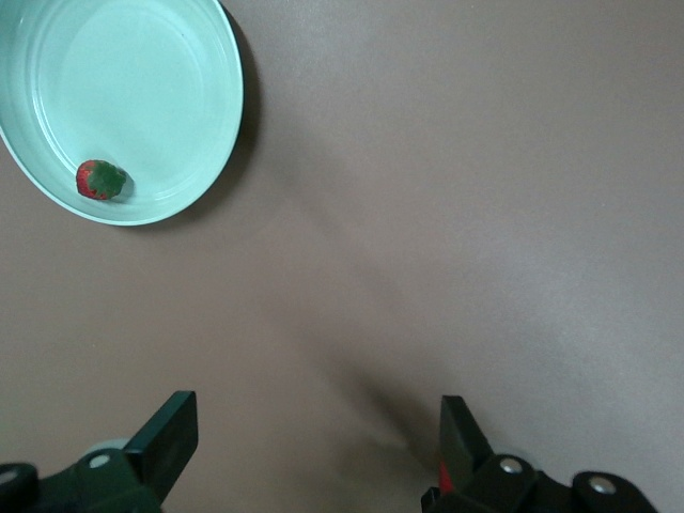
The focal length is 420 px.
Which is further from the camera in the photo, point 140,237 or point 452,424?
point 140,237

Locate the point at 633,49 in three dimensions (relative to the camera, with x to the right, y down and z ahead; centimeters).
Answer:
(19.0, -13.9, 27.1)

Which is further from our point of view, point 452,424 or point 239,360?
point 239,360

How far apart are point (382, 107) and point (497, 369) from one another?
219mm

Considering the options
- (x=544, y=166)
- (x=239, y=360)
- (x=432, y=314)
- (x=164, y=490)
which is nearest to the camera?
(x=164, y=490)

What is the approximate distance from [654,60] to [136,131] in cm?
37.1

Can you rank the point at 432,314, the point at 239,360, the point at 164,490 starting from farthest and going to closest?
the point at 239,360 → the point at 432,314 → the point at 164,490

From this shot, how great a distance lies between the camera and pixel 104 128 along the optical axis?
1.061 ft

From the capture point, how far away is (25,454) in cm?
40.4

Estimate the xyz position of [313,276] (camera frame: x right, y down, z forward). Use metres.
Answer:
(-0.025, 0.012, 0.329)

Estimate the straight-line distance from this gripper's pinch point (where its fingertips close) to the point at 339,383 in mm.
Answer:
184

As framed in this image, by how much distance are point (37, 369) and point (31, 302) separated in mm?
64

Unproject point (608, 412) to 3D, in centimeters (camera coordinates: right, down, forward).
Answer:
(20.5, 11.8, 32.0)

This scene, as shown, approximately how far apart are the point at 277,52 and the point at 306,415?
0.289 metres

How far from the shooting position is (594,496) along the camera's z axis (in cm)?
9.2

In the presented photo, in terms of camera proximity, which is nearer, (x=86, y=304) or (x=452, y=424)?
(x=452, y=424)

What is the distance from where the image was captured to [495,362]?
324 mm

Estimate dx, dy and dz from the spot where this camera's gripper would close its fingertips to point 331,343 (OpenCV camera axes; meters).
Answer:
(-0.001, 0.005, 0.174)

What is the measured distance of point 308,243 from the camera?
0.324m

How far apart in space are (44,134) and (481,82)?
33.7 cm

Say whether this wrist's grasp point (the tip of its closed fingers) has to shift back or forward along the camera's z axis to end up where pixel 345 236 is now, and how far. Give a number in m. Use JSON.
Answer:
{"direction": "forward", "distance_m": 0.155}

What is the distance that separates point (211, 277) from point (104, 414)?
0.581 ft

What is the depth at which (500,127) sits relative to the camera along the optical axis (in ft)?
0.952

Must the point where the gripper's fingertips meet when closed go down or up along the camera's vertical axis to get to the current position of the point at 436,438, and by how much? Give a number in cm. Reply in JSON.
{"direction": "down", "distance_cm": 8.6}

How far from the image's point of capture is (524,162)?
11.53 inches

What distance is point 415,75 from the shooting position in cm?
29.1

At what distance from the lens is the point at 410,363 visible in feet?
1.092
